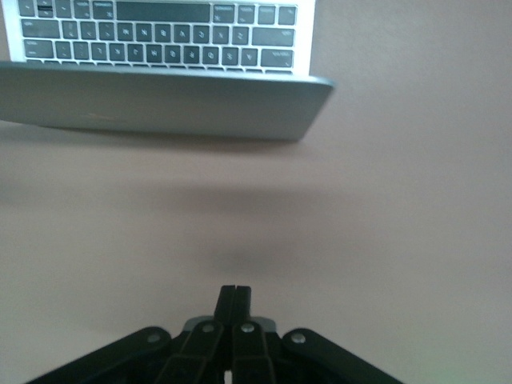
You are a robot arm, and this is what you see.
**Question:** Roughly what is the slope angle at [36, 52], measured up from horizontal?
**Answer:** 3°.

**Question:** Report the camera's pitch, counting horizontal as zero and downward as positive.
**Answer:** 76°.

